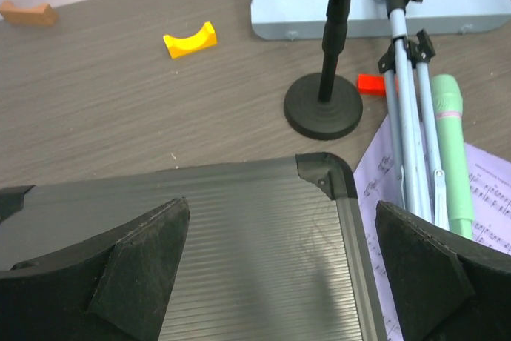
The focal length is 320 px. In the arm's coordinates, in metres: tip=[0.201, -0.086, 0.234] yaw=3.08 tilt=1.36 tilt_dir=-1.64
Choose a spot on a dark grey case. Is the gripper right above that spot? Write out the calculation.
Dark grey case: at (274, 279)
Where the gripper would land: (282, 256)
Offset right in the image ≈ -0.006 m
Offset up in the image ≈ -0.016 m
Image right, in the arm's axes = (cos(yaw), sin(yaw)) = (cos(3.08), sin(3.08)) = (-0.998, 0.062)
Image up, in the arm's axes = (-sin(yaw), cos(yaw)) = (-0.062, -0.998)
Move = offset right * image right + offset up * image up = -0.006 * (-0.998, 0.062) + (-0.016) * (-0.062, -0.998) = (0.007, 0.016) m
New position = tip + move = (0.201, -0.086) + (0.007, 0.016) = (0.208, -0.070) m
Length of the move = sqrt(0.007^2 + 0.016^2) = 0.017 m
Lined up (within 0.02 m)? 0.017 < 0.02, so yes
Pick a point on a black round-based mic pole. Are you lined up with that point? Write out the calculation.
Black round-based mic pole: at (322, 98)
Where the gripper would land: (282, 256)
Offset right in the image ≈ 0.052 m
Offset up in the image ≈ 0.224 m
Image right, in the arm's axes = (cos(yaw), sin(yaw)) = (cos(3.08), sin(3.08)) = (-0.998, 0.062)
Image up, in the arm's axes = (-sin(yaw), cos(yaw)) = (-0.062, -0.998)
Move = offset right * image right + offset up * image up = 0.052 * (-0.998, 0.062) + 0.224 * (-0.062, -0.998) = (-0.066, -0.220) m
New position = tip + move = (0.201, -0.086) + (-0.066, -0.220) = (0.135, -0.306) m
Length of the move = sqrt((-0.066)^2 + (-0.220)^2) = 0.230 m
Lined up (within 0.02 m)? 0.230 >= 0.02, so no
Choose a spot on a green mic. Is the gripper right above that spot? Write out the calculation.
Green mic: at (444, 87)
Where the gripper would land: (282, 256)
Offset right in the image ≈ 0.212 m
Offset up in the image ≈ 0.230 m
Image right, in the arm's axes = (cos(yaw), sin(yaw)) = (cos(3.08), sin(3.08)) = (-0.998, 0.062)
Image up, in the arm's axes = (-sin(yaw), cos(yaw)) = (-0.062, -0.998)
Move = offset right * image right + offset up * image up = 0.212 * (-0.998, 0.062) + 0.230 * (-0.062, -0.998) = (-0.226, -0.216) m
New position = tip + move = (0.201, -0.086) + (-0.226, -0.216) = (-0.025, -0.302) m
Length of the move = sqrt((-0.226)^2 + (-0.216)^2) = 0.313 m
Lined up (within 0.02 m)? 0.313 >= 0.02, so no
